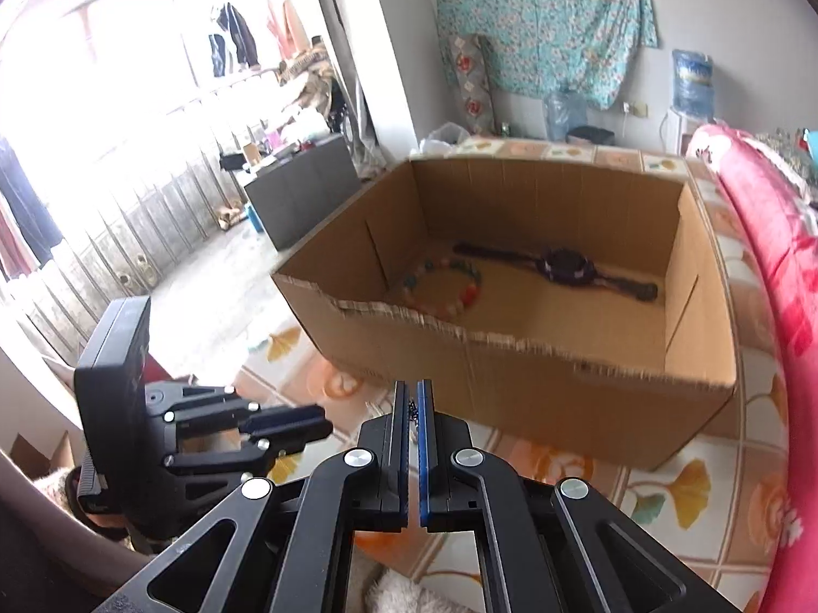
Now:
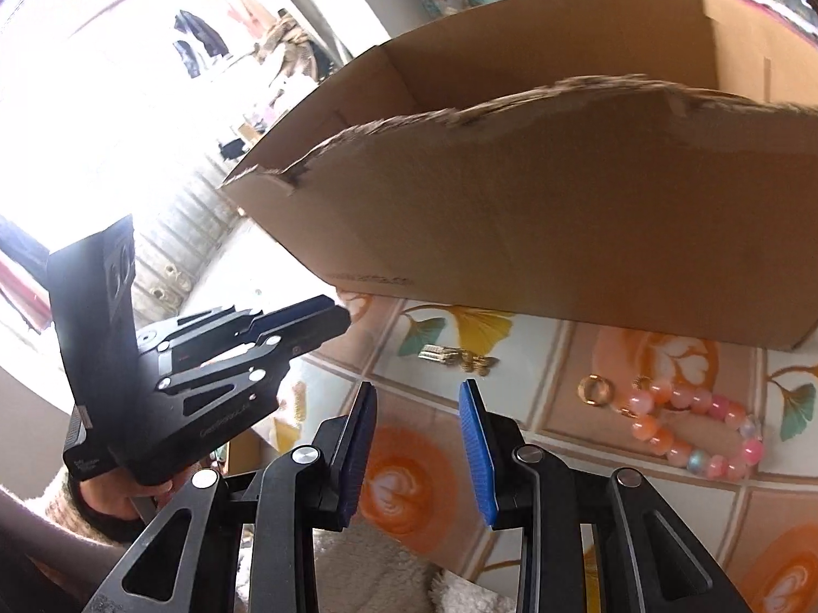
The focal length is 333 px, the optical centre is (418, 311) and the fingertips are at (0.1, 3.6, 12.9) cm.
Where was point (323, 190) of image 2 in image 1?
[365, 326]
